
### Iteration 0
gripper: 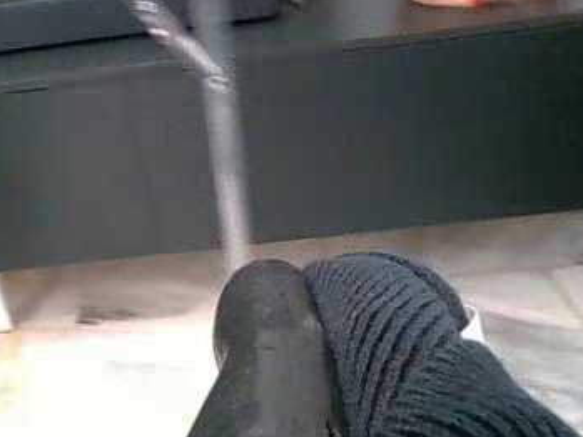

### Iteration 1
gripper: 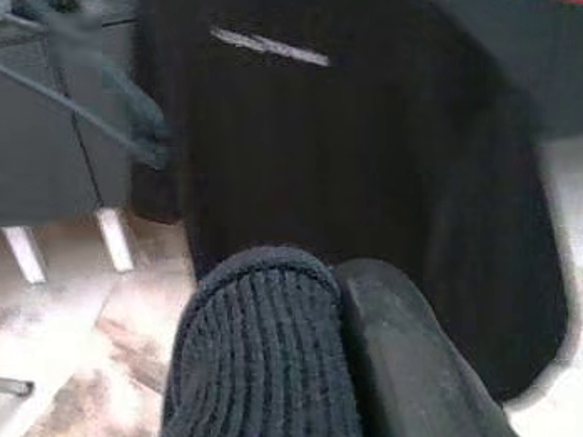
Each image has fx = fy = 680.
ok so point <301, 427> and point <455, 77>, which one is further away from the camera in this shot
Point <455, 77>.
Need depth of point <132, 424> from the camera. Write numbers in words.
One hundred three centimetres.
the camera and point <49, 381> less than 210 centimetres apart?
Yes.
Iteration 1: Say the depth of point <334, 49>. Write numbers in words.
Forty-seven centimetres.
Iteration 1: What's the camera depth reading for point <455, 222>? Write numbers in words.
Forty-six centimetres.
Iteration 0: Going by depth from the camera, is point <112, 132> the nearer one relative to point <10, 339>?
Yes.
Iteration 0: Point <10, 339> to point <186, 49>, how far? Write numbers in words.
Ninety-seven centimetres.
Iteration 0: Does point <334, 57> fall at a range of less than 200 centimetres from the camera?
Yes.
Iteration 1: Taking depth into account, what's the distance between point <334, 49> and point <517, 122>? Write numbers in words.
Thirteen centimetres.
